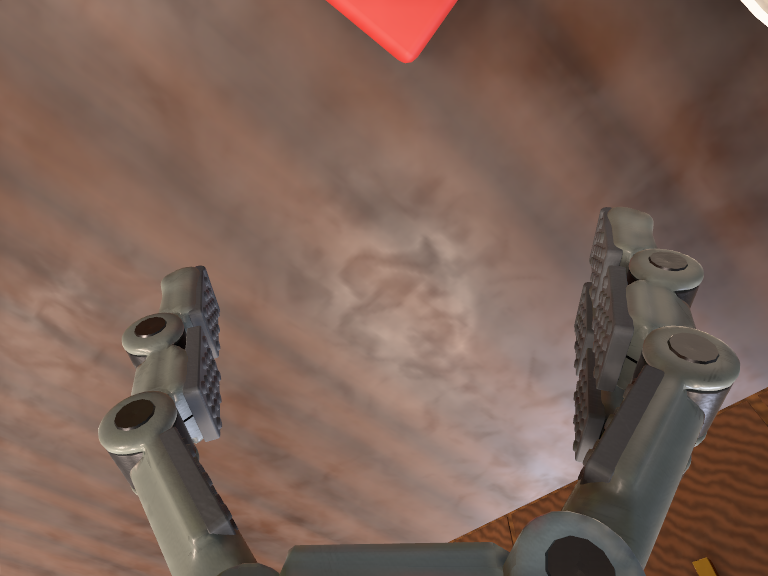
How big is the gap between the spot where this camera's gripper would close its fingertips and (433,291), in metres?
0.126

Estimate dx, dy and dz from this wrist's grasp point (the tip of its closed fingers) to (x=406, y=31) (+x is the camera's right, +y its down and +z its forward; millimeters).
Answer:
(4, -86, 11)

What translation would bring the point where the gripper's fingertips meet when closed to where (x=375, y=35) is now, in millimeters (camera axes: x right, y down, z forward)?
(-7, -86, 13)

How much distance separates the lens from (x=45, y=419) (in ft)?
1.125

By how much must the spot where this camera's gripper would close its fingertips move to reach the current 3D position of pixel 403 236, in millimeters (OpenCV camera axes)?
(7, -26, 103)

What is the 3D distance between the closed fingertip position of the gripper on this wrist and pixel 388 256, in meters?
0.111

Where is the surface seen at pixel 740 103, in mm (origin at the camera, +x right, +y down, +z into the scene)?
(162, -84, 206)

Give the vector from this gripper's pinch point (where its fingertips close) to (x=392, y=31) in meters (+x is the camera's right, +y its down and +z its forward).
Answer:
(-0.001, -0.086, 0.011)

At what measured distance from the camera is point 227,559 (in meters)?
0.074

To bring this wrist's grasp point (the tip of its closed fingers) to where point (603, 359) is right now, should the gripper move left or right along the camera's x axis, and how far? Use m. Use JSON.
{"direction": "right", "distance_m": 0.042}

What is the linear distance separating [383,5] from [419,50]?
0.062 ft

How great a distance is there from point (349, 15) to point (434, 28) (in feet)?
0.097

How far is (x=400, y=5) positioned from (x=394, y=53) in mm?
15

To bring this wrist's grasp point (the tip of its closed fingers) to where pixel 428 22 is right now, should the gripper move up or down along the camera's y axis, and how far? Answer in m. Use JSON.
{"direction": "up", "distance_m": 0.088}

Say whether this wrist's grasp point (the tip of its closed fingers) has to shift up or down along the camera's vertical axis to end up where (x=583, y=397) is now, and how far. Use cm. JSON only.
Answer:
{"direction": "down", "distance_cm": 3.0}

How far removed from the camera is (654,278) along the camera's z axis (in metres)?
0.100

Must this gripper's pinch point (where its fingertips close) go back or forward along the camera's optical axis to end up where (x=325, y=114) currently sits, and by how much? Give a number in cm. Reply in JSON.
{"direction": "forward", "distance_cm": 6.6}

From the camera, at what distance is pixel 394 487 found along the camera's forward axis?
0.390m

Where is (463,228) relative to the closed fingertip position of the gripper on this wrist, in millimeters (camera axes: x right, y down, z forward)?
(39, -30, 99)

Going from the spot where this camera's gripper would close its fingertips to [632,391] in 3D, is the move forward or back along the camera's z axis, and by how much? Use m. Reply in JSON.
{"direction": "back", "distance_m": 0.071}
